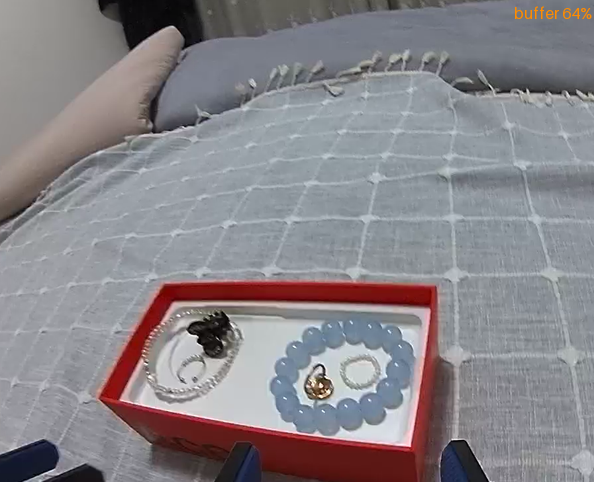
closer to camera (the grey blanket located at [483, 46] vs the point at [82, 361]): the point at [82, 361]
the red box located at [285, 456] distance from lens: 171 mm
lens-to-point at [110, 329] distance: 346 mm
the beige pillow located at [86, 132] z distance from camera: 814 mm
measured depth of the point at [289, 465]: 180 mm
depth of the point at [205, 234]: 416 mm
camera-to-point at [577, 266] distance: 245 mm
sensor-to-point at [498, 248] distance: 281 mm
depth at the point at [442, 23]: 841 mm
